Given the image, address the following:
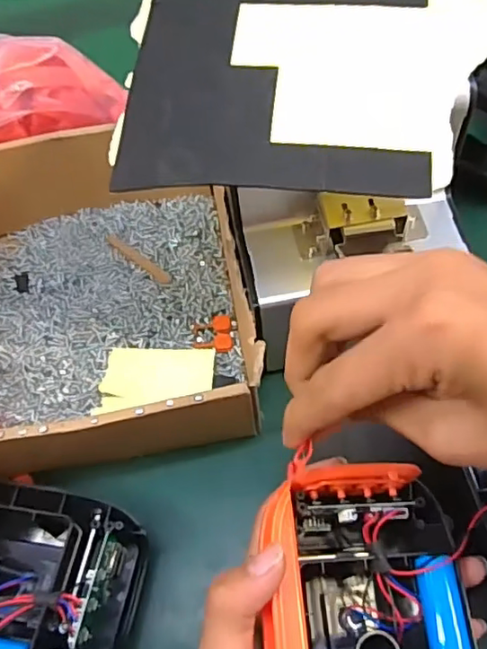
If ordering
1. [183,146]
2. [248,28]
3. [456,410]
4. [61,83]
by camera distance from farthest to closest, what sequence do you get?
[61,83] > [248,28] > [183,146] > [456,410]

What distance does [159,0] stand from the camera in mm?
341

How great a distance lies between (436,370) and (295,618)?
0.123m

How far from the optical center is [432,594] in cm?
25.5

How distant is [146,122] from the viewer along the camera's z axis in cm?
29.6

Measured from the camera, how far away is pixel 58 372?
1.225 ft

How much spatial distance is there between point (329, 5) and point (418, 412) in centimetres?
23.7

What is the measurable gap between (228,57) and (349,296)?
165 mm

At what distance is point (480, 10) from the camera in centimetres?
31.0

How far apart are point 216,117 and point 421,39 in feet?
0.378

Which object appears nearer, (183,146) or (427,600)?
(427,600)

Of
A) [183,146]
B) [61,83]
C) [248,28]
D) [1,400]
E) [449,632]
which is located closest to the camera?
[449,632]

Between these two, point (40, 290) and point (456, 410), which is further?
point (40, 290)

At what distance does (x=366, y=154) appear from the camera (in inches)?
10.85

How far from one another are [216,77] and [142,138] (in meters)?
0.051

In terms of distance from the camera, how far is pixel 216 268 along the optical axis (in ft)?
1.359

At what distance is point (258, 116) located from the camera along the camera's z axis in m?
0.290

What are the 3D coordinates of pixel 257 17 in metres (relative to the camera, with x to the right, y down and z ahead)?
(0.009, -0.160, 0.326)

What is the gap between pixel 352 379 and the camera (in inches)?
7.77

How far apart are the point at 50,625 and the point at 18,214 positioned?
0.294 meters

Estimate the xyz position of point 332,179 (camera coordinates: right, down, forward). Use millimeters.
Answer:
(42, -65, 271)

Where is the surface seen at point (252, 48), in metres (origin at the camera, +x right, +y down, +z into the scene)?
(0.006, -0.139, 0.312)

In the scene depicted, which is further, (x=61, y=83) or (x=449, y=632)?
(x=61, y=83)
